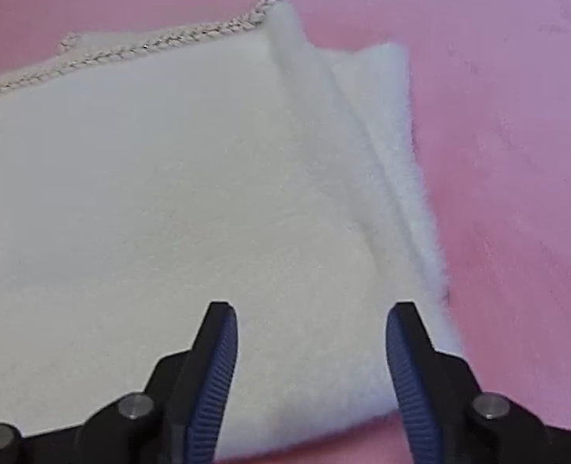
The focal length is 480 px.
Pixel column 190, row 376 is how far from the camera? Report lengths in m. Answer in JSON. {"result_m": 0.092}
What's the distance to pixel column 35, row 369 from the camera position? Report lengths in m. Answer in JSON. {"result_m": 0.197}
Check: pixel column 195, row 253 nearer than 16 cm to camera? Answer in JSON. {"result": false}
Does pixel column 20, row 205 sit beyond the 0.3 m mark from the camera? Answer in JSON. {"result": false}
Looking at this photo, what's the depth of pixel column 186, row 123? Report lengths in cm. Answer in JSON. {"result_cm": 28.4}
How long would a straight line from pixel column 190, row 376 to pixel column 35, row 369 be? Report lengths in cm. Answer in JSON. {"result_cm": 14.8}
